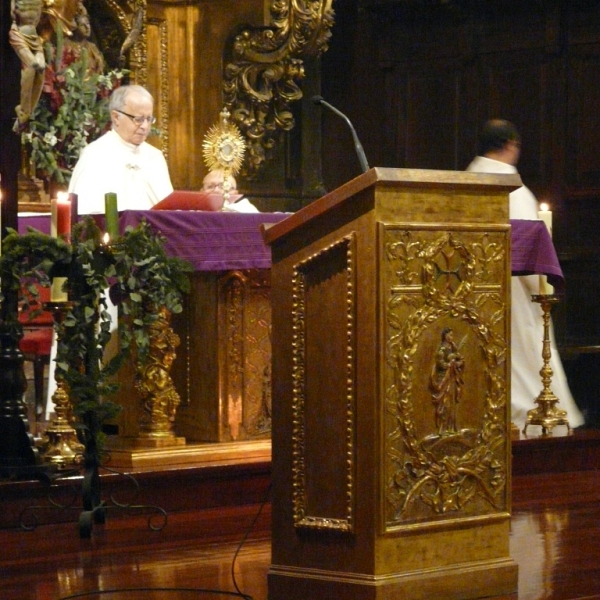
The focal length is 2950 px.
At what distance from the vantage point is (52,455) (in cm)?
1132

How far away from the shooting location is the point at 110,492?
10.9 metres

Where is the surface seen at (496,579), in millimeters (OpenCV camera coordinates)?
(512, 729, 7687)

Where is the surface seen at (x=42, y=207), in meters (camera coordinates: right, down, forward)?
(-1.36, -0.49, 15.57)

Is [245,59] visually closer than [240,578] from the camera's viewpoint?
No

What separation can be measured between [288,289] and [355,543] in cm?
71

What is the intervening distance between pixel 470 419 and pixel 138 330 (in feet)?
10.1

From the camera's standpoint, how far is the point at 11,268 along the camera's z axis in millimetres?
10234

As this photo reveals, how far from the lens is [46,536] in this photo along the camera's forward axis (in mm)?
10016

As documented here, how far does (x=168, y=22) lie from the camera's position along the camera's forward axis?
1723cm

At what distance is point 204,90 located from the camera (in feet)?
57.1

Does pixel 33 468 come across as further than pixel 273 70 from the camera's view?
No

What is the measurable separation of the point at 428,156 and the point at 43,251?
8915 mm

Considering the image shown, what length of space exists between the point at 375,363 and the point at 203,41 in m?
10.4

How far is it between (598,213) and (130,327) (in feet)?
21.2

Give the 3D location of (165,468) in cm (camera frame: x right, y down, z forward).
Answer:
(-51, 64, 1124)

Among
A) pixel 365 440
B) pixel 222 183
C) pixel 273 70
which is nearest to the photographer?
pixel 365 440

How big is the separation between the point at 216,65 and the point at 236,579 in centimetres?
933

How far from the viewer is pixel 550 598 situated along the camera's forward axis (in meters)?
7.71

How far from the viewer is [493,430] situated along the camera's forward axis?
25.3 ft

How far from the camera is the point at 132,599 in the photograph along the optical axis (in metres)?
7.83

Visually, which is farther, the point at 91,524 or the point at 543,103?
the point at 543,103

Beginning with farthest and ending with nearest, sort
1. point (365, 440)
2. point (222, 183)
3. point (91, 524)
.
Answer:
point (222, 183), point (91, 524), point (365, 440)
